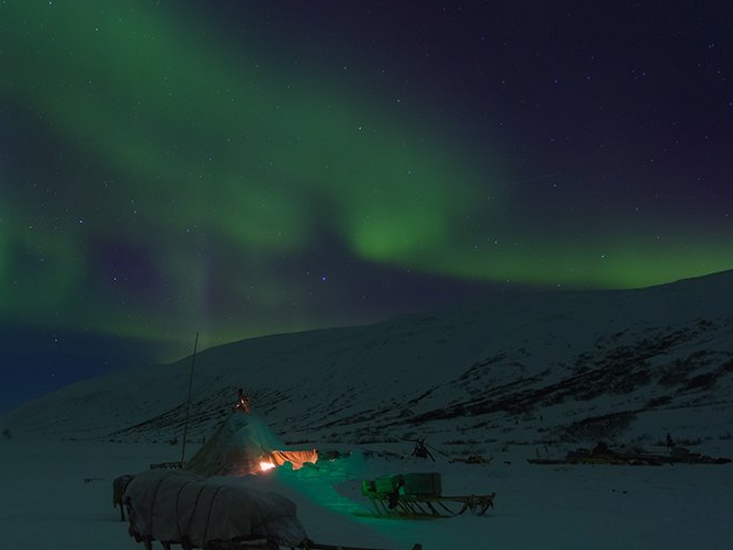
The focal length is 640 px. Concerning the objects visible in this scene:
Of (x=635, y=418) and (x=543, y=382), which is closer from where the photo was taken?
(x=635, y=418)

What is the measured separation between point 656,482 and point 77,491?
18862 millimetres

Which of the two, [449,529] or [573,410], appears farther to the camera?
[573,410]

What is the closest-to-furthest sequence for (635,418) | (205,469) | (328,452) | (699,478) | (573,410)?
(699,478) < (205,469) < (328,452) < (635,418) < (573,410)

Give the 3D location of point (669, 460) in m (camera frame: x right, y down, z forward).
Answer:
(11.50, 7.24, 26.31)

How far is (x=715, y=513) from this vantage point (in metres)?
16.1

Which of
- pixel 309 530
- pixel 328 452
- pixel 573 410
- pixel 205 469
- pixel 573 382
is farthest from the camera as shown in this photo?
pixel 573 382

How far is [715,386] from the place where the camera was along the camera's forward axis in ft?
155

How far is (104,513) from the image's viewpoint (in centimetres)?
1578

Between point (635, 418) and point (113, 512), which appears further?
point (635, 418)

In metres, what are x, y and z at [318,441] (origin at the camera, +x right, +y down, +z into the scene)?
(-3.91, 13.40, 50.59)

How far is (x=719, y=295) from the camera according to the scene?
77.9 m

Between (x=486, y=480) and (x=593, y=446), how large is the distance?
1261 centimetres

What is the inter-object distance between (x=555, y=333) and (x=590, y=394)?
28.9m

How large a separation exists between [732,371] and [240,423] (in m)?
37.8

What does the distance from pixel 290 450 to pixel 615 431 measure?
18.8m

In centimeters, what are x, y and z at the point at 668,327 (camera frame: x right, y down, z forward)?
(3094, 580, 7217)

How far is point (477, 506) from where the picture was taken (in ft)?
59.6

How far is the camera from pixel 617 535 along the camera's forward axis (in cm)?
1376

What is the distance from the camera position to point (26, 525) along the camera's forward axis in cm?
1329

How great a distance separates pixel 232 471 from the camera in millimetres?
26065

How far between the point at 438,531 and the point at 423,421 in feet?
150

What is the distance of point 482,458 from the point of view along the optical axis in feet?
97.0
